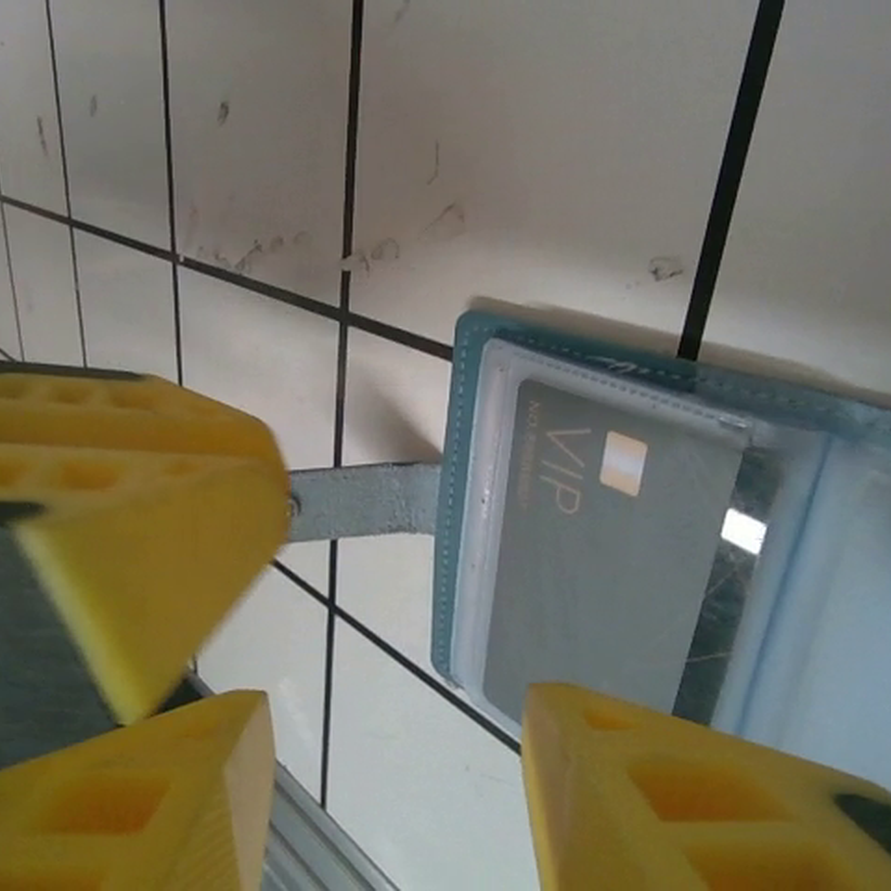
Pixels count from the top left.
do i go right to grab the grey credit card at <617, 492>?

yes

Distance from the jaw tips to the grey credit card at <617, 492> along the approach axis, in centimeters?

5.7 centimeters

